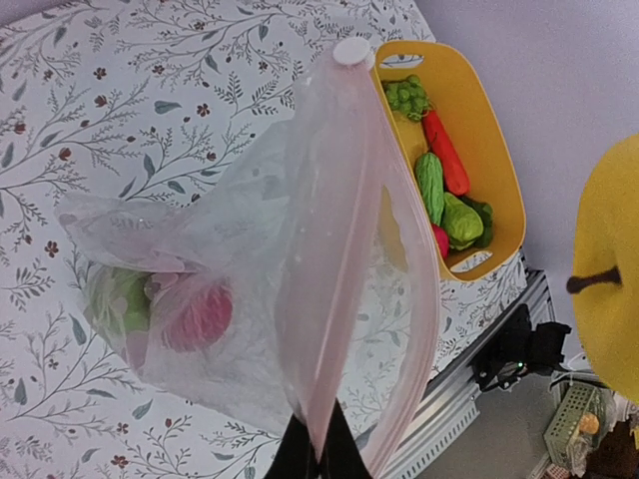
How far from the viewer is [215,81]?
38.3cm

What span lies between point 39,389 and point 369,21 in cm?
71.3

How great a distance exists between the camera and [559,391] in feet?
2.20

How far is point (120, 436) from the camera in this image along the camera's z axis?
0.951ft

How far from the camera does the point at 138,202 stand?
0.33 m

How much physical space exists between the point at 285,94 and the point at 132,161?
0.696 feet

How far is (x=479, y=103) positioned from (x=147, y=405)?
593mm

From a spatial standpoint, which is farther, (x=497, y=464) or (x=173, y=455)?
(x=497, y=464)

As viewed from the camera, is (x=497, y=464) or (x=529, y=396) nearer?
(x=497, y=464)

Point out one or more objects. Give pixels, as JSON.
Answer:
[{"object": "bag", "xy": [250, 289]}, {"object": "zipper strip", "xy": [334, 259]}]

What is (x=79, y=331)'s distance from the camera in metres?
0.29

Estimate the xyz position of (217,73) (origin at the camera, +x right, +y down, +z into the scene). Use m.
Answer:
(-0.125, -0.204, 0.385)

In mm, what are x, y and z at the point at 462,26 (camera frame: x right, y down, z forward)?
(297, -424, 559)

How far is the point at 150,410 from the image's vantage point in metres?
0.31

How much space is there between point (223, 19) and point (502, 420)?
862 mm

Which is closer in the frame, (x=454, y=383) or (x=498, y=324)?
(x=454, y=383)

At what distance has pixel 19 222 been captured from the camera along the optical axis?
27.0 cm

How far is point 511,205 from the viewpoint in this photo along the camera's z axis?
0.45 m
